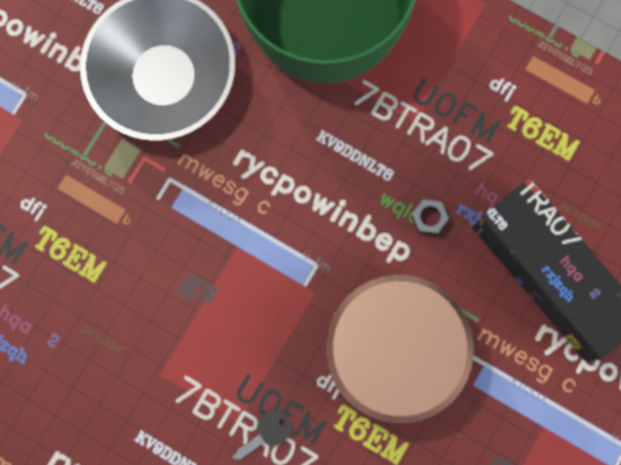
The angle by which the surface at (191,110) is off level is 44°.
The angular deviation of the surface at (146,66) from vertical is 90°.
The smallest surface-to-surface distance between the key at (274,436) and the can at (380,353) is 3.5 centimetres.
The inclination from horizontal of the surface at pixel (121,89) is 43°.
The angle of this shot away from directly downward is 8°.
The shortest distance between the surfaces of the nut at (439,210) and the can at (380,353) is 3.0 centimetres.
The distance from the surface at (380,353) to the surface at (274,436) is 8.5 centimetres.
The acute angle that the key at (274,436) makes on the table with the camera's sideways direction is 35°.
